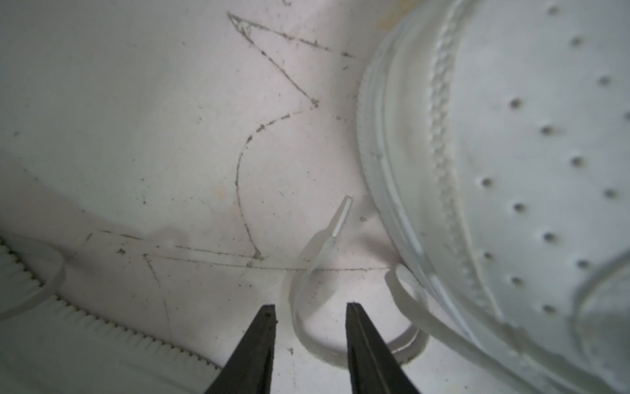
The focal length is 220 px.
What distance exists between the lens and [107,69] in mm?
94

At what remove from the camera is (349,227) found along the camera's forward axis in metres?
0.106

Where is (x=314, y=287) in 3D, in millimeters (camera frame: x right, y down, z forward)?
(2, 45, 111)

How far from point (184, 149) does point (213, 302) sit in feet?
0.235

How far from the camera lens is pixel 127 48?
0.303ft

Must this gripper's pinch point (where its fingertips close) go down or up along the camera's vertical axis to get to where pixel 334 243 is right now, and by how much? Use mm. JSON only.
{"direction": "up", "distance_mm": 27}

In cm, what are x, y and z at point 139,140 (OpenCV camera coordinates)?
(-7.6, -2.1, 9.8)

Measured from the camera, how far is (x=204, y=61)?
9.4cm

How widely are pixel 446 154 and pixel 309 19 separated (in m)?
0.078

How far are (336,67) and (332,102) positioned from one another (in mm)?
13

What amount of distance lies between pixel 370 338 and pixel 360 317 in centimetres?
1.0

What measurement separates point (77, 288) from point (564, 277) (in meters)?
0.182

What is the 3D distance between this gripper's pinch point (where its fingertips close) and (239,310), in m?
0.041

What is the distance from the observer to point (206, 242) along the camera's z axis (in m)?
0.106

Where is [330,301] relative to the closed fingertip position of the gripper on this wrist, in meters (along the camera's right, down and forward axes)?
(0.010, 0.002, 0.017)

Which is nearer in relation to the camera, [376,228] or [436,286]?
[436,286]

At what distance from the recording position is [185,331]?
11.4 cm

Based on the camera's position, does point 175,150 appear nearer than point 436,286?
No

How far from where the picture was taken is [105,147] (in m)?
0.099

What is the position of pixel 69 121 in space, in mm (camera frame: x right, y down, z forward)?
(-106, -29, 96)

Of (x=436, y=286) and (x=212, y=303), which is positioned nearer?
(x=436, y=286)

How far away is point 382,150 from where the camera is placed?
0.072 m

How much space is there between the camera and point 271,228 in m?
0.106

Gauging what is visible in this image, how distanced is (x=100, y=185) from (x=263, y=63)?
91 mm

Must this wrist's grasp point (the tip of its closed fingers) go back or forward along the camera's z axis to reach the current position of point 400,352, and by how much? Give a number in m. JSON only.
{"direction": "forward", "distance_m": 0.022}

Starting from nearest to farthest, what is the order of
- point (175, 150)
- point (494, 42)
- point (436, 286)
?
point (494, 42) < point (436, 286) < point (175, 150)

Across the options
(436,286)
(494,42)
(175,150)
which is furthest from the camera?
(175,150)
